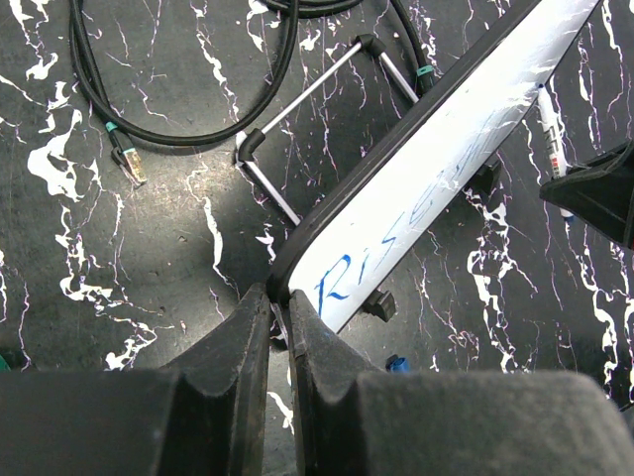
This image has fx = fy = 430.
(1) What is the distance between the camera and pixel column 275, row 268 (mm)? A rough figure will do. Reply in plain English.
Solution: From the lens, pixel column 275, row 268 is about 126mm away.
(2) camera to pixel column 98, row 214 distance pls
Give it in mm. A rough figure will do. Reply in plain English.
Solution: In camera coordinates, pixel column 98, row 214 has a depth of 269mm.
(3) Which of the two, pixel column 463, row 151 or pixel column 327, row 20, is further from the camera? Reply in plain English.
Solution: Given pixel column 463, row 151 and pixel column 327, row 20, the farther one from the lens is pixel column 327, row 20.
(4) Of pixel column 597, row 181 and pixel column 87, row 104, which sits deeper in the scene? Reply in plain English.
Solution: Between pixel column 87, row 104 and pixel column 597, row 181, the one that lies farther from the camera is pixel column 597, row 181.
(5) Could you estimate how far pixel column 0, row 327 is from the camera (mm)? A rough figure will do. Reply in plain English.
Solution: The depth of pixel column 0, row 327 is 245mm.
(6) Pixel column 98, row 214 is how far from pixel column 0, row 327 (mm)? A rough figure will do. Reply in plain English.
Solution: The vector from pixel column 0, row 327 to pixel column 98, row 214 has a length of 90mm.
